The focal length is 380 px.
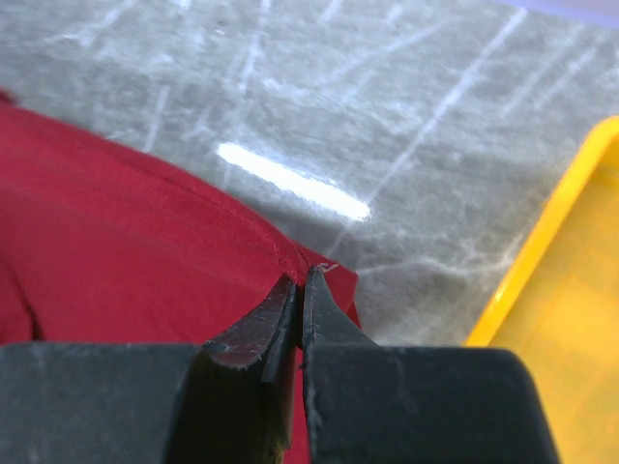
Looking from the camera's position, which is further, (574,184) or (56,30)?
(56,30)

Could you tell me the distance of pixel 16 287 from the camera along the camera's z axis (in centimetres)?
32.3

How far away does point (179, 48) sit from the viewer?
0.417 m

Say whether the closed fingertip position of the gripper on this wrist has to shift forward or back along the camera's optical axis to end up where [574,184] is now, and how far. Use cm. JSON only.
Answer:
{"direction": "forward", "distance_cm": 9.2}

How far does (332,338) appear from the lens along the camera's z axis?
80mm

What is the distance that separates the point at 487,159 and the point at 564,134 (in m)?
0.058

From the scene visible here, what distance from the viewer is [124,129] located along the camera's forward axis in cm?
43.6

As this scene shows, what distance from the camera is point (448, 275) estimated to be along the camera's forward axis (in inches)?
12.57

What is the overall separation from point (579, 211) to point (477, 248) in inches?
3.10

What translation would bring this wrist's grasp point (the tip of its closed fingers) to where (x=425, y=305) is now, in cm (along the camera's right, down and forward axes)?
(9.7, 4.6, 17.5)

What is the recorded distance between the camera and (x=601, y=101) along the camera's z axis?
0.290 metres

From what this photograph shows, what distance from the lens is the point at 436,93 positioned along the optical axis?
32.9cm

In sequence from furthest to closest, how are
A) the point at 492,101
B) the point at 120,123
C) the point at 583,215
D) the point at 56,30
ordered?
the point at 56,30, the point at 120,123, the point at 492,101, the point at 583,215

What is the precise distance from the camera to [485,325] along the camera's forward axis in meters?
0.251

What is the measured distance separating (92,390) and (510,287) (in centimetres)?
26.0

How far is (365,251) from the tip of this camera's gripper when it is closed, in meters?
0.199

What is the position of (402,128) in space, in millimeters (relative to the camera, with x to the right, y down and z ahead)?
(76, -91, 337)

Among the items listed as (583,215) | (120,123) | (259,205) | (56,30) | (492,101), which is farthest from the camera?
(56,30)

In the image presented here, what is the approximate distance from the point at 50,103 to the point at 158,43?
0.565 ft

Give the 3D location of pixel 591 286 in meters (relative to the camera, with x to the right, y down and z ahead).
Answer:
(0.207, 0.043, 0.283)

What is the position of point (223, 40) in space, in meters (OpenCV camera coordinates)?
(-0.099, -0.201, 0.400)

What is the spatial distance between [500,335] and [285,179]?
0.760 ft

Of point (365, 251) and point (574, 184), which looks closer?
point (574, 184)

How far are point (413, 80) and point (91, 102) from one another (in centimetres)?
37.8

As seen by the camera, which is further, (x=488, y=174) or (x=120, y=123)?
(x=120, y=123)

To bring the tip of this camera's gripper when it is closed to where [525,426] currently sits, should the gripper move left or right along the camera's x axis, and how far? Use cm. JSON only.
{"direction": "right", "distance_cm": 2.2}

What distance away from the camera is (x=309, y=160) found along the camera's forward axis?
36.3 centimetres
